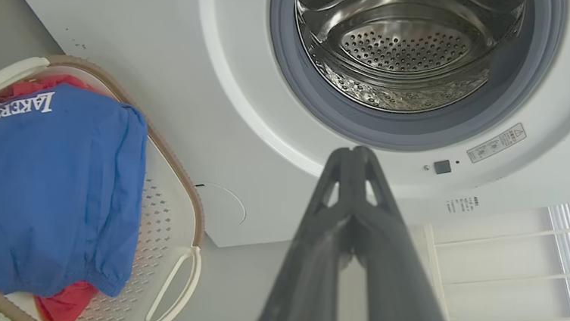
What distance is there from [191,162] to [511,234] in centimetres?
171.0

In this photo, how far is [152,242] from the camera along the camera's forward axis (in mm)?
572

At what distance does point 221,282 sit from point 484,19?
29.85 inches

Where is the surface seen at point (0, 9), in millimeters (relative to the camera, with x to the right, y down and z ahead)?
(-365, -196, 528)

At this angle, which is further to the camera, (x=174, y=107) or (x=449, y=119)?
(x=174, y=107)

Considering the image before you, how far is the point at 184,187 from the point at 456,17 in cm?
61.7

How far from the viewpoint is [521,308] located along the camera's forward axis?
5.334ft

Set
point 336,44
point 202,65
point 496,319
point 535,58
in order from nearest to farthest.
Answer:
point 535,58, point 202,65, point 336,44, point 496,319

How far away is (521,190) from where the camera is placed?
484mm

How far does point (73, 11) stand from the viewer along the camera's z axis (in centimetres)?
51.5

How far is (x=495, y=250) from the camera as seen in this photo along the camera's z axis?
68.72 inches

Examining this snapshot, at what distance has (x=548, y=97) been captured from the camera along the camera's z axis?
407 mm

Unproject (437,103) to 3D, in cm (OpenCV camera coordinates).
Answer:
(21.8, -8.2, 50.7)

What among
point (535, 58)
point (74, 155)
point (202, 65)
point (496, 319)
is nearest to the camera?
point (535, 58)

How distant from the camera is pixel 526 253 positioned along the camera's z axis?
165.6cm

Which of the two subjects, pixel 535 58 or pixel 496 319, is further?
pixel 496 319

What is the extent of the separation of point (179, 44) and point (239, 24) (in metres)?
0.082

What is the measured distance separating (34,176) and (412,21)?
0.695 meters

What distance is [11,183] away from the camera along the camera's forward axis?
1.343 feet

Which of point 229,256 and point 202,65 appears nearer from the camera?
point 202,65

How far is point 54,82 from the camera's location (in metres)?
0.439

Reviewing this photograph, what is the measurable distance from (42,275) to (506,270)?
6.160ft

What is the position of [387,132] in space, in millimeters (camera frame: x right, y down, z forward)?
(148, -40, 525)
